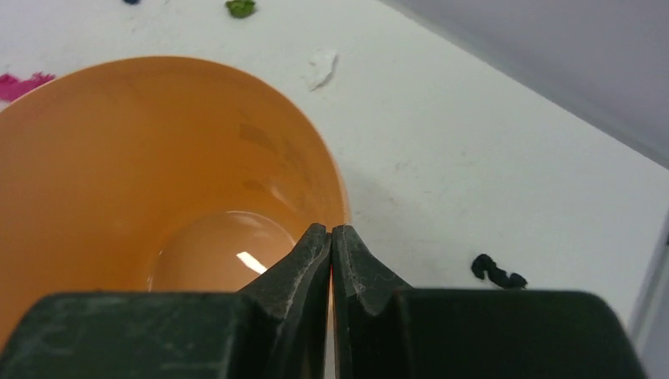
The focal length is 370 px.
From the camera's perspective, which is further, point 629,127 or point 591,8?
point 629,127

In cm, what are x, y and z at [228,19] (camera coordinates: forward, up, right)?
(57.7, 27.0, -16.8)

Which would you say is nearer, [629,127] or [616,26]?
[616,26]

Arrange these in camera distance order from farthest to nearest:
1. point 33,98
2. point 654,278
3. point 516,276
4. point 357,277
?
point 654,278 > point 516,276 > point 33,98 > point 357,277

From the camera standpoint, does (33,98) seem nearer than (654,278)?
Yes

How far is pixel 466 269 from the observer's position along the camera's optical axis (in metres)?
0.448

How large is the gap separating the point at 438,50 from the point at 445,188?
0.787ft

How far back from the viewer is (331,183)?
0.222m

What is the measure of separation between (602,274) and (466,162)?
0.723 ft

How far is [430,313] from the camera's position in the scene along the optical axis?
33 millimetres

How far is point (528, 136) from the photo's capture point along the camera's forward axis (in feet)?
1.732

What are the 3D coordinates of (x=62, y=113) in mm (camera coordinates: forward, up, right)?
(242, 51, -181)

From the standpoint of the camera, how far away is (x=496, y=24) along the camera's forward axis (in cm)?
54.5

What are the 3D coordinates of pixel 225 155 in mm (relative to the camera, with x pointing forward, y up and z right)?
(325, 30, -96)

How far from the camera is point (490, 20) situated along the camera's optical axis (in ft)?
1.800

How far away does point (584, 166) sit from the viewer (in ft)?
1.689

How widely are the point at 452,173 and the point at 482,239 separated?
0.096 m

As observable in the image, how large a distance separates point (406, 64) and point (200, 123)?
14.84 inches

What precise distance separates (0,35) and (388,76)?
57.9cm

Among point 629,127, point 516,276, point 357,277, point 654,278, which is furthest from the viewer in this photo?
point 629,127

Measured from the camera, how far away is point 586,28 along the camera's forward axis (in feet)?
1.535

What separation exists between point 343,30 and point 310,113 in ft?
0.544

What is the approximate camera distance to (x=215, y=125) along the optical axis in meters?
0.296
